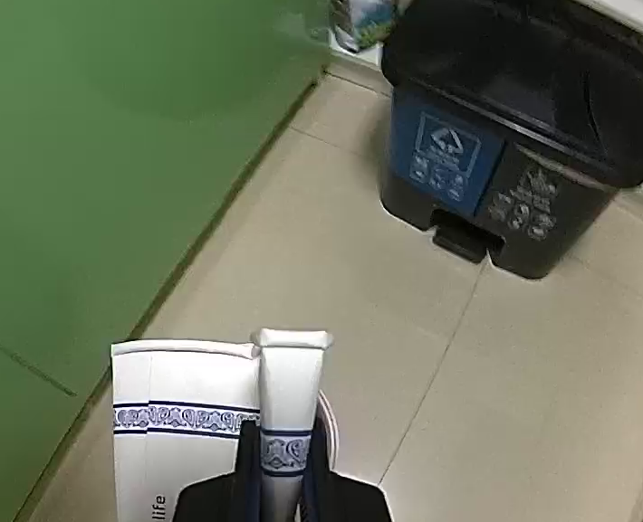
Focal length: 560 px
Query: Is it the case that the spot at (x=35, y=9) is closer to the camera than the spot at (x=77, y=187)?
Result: yes
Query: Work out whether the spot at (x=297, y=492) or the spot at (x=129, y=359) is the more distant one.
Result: the spot at (x=129, y=359)
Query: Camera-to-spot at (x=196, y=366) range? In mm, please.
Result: 147 millimeters
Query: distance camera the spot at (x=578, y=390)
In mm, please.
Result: 887 millimeters
